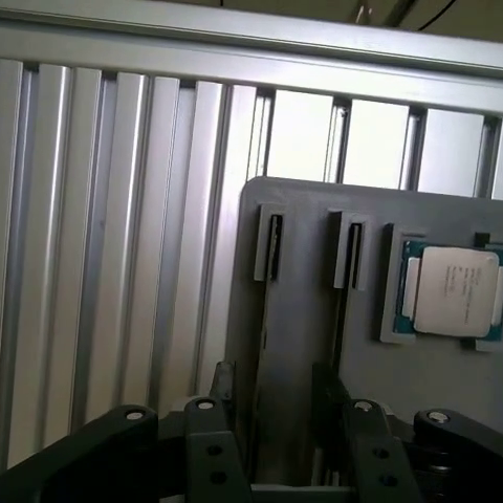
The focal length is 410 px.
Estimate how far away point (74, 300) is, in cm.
21.7
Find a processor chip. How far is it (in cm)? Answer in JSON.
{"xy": [455, 303], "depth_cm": 19.6}
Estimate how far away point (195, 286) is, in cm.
21.7
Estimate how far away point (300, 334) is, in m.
0.211
